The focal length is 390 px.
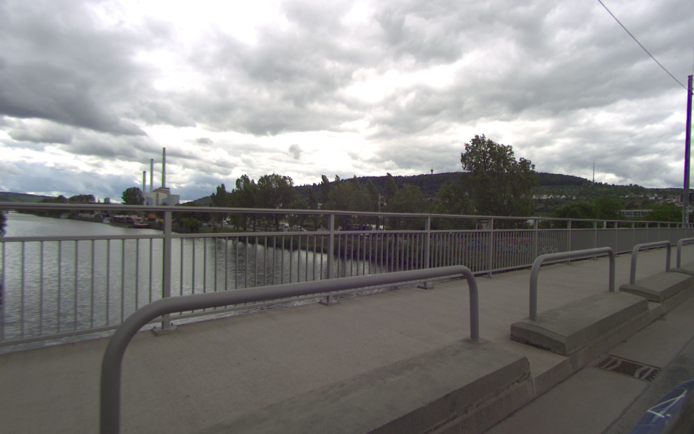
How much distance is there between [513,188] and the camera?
79371 millimetres

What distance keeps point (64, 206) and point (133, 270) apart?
0.82 meters

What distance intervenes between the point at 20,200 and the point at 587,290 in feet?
27.3

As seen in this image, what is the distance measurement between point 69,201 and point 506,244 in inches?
328

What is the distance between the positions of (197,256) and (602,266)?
10.7m

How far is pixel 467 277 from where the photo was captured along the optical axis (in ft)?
26.5

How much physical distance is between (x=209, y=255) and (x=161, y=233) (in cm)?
58

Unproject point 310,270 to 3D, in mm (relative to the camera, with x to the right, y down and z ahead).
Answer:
(-497, 712, 5362)

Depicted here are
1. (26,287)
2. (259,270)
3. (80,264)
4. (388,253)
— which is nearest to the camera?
(26,287)

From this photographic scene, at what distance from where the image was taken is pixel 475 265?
8198 millimetres

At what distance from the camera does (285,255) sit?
5.23 metres

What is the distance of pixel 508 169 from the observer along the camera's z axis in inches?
3126

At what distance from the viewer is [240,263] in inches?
188

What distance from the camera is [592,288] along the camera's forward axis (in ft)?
23.9

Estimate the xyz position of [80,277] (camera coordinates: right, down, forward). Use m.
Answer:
(-2.54, 0.55, 3.70)

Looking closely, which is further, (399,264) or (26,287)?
(399,264)

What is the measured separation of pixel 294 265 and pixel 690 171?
31.1 meters

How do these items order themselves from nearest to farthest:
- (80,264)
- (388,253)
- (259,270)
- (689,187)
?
(80,264)
(259,270)
(388,253)
(689,187)

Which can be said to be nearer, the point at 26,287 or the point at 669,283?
the point at 26,287

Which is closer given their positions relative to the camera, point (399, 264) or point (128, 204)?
point (128, 204)

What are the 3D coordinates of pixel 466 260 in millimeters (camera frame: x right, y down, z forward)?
(2441, 853, 7903)

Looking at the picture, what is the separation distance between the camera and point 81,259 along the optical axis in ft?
12.1

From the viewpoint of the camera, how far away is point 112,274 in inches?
151
